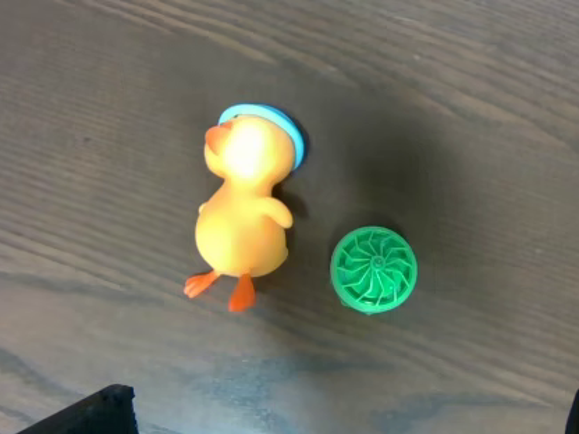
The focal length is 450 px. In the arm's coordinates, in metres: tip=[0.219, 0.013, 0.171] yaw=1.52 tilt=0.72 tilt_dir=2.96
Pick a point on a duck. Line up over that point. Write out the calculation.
Duck: at (254, 148)
Going straight down, the gripper lands at: (308, 384)
Offset right in the image ≈ -0.036 m
Offset up in the image ≈ 0.129 m
Image right, in the arm's axes = (cos(yaw), sin(yaw)) = (cos(1.52), sin(1.52)) = (0.051, 0.999)
Image up, in the arm's axes = (-sin(yaw), cos(yaw)) = (-0.999, 0.051)
Move = offset right × image right + offset up × image up = -0.036 × (0.051, 0.999) + 0.129 × (-0.999, 0.051) = (-0.131, -0.029) m
Target = tip + move = (0.219, 0.013) + (-0.131, -0.029) = (0.088, -0.016) m
Length of the move = √((-0.131)² + (-0.029)²) = 0.134 m
Lined up to begin with (within 0.02 m)? 0.134 ≥ 0.02, so no
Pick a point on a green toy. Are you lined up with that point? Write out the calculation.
Green toy: at (375, 259)
Going straight down, the gripper lands at: (308, 384)
Offset right in the image ≈ 0.036 m
Offset up in the image ≈ 0.072 m
Image right, in the arm's axes = (cos(yaw), sin(yaw)) = (cos(1.52), sin(1.52)) = (0.051, 0.999)
Image up, in the arm's axes = (-sin(yaw), cos(yaw)) = (-0.999, 0.051)
Move = offset right × image right + offset up × image up = 0.036 × (0.051, 0.999) + 0.072 × (-0.999, 0.051) = (-0.070, 0.040) m
Target = tip + move = (0.219, 0.013) + (-0.070, 0.040) = (0.149, 0.053) m
Length of the move = √((-0.070)² + 0.040²) = 0.081 m
Lined up (within 0.02 m)? 0.081 ≥ 0.02, so no
